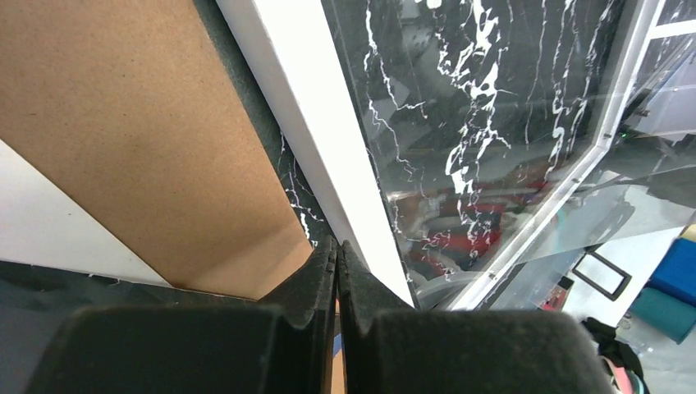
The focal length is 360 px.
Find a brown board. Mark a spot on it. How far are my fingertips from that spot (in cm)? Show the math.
Where the fingertips would meet: pixel (335, 242), depth ~ 14.9 cm
Brown board: pixel (124, 119), depth ~ 9.9 cm
Forward = object depth - fingertip depth = 9.9 - 14.9 = -5.0 cm
Right of the fingertips ~ -5.9 cm
Down from the fingertips ~ -4.1 cm
Distance = sqrt(forward**2 + right**2 + down**2) = sqrt((-5.0)**2 + (-5.9)**2 + (-4.1)**2) = 8.8 cm
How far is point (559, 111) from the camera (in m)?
0.322
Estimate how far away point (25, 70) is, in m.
0.081
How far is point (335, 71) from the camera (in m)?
0.111
